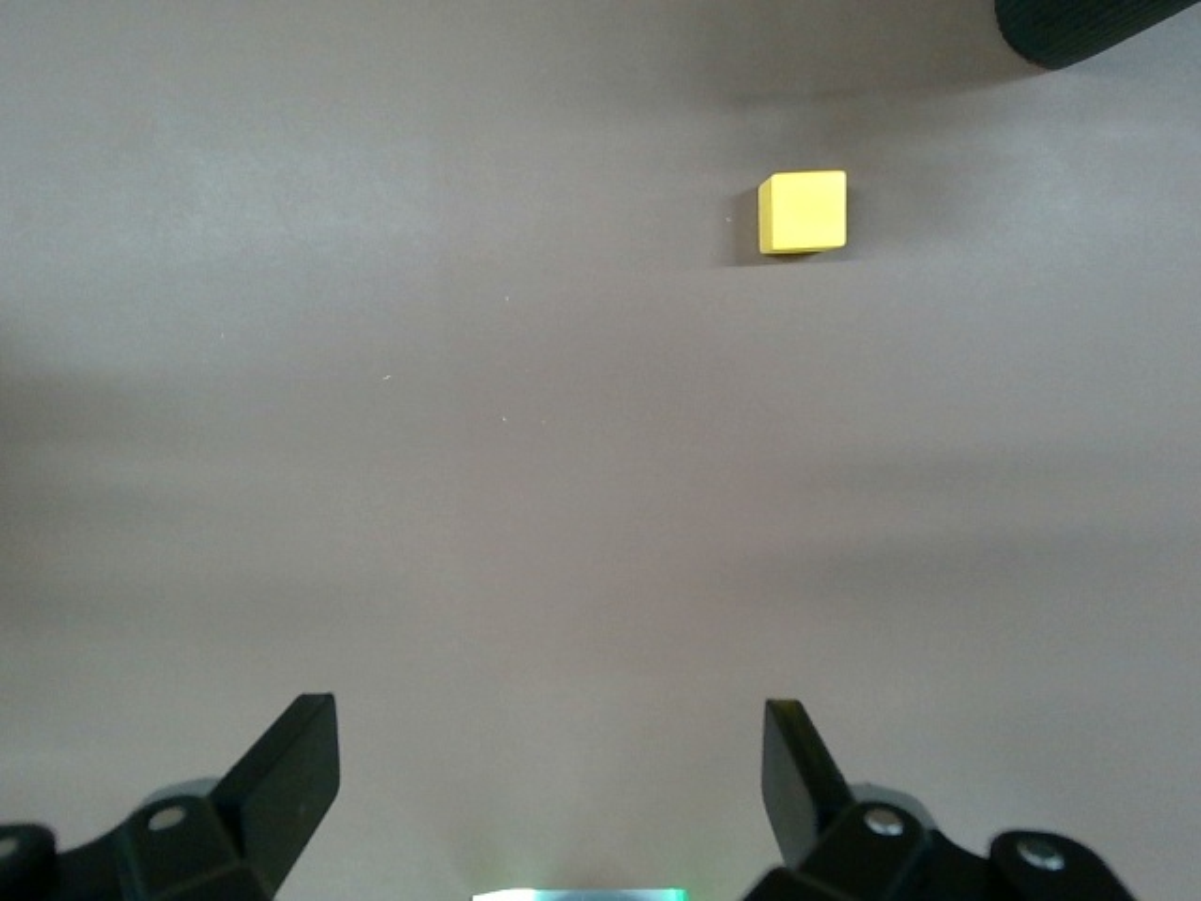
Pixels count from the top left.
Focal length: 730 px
<question>Once the image is turned upside down by a half-turn rotation, is the dark cylinder near (1053, 32) on the right or left of the yellow block near (802, 205)?</question>
<answer>Left</answer>
<question>Suppose the robot picks up the yellow block near (802, 205), then the dark cylinder near (1053, 32). Which way does its hand move between the picks, left or right?</question>
<answer>Right</answer>
